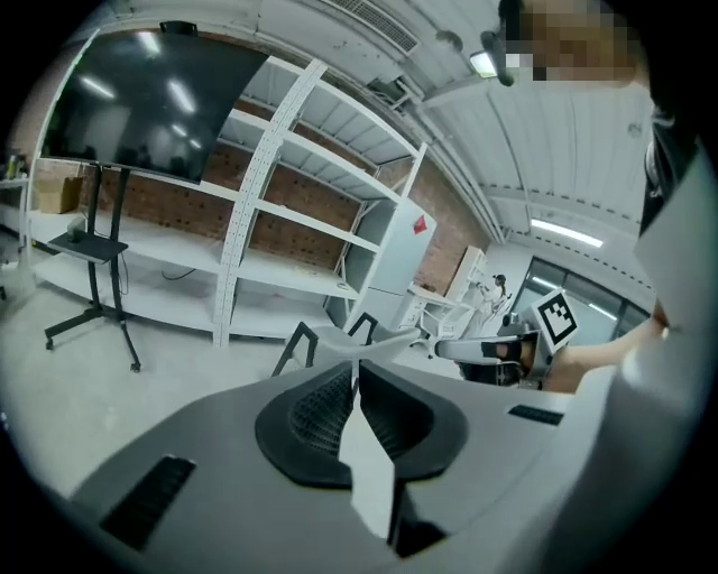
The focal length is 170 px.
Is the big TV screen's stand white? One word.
Black
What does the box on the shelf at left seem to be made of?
Brown cardboard
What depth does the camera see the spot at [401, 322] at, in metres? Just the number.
2.01
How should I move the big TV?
Roll it slowly by its wheeled stand, keeping it steady so it doesn't tip.
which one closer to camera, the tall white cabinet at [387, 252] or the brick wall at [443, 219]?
tall white cabinet
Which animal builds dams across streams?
The beaver
